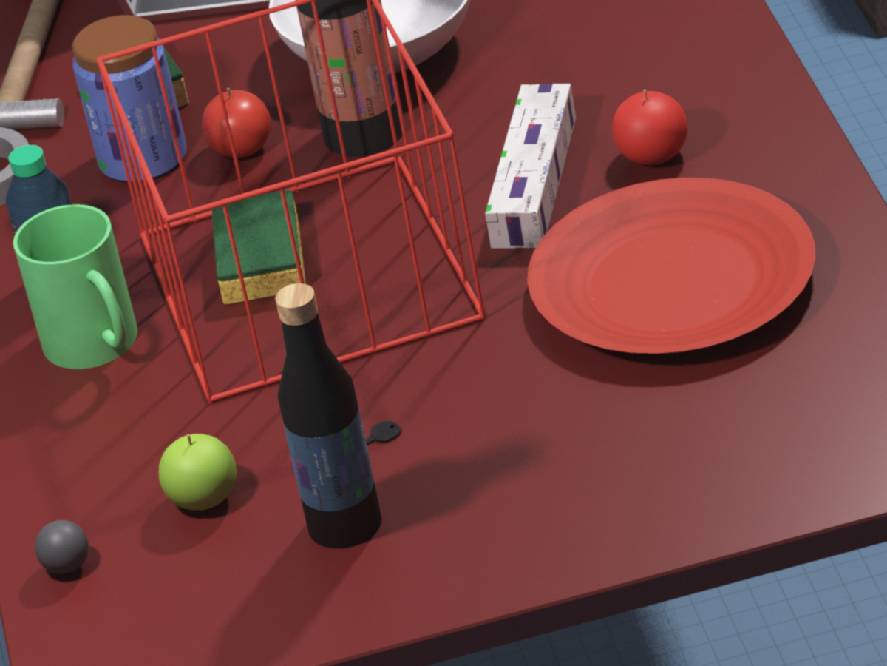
Please estimate how far the plate near (671, 265) lies from the spot at pixel (107, 601). Use m.
0.58 m
Please estimate how far the key near (383, 432) lies from the ball near (61, 547). Use m.
0.29 m
Please estimate how far the spot at pixel (437, 431) lies from the jar near (131, 93). Use m.
0.50 m
Please estimate how far the spot at pixel (301, 596) lies from the spot at pixel (368, 479). Use m.
0.11 m
Please estimate how far the spot at pixel (775, 291) lies from the spot at pixel (742, 282). Use m.
0.04 m
How far back from the lens is the key near (383, 432)? Use m.
2.84 m
In this picture, how far from the camera is the spot at pixel (107, 601)? Use m.
2.73 m
please estimate depth for the jar near (131, 93)
Use m.
3.12 m
